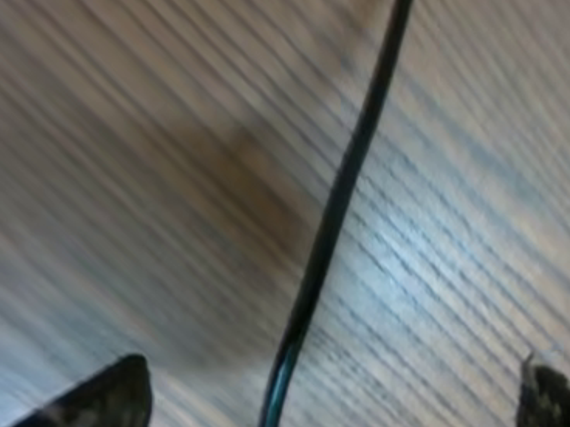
<question>How far back from the lens is the spot at pixel [231, 424]?</question>
<answer>0.163 m</answer>
<question>i need the depth for the spot at pixel [367, 237]</question>
<answer>0.159 m</answer>
<question>Taking depth into account, what's the distance between the spot at pixel [304, 75] and the spot at pixel [231, 424]?</question>
<answer>0.111 m</answer>
<question>What's the camera depth reading for the spot at pixel [304, 75]?</question>
<answer>0.150 m</answer>
<question>How far from the camera would you say the spot at pixel [45, 387] is?</question>
<answer>0.153 m</answer>
<question>Checking: how far is the spot at pixel [367, 237] from the spot at pixel [189, 231]?</question>
<answer>0.054 m</answer>
<question>The spot at pixel [285, 209] — depth?</question>
<answer>0.154 m</answer>
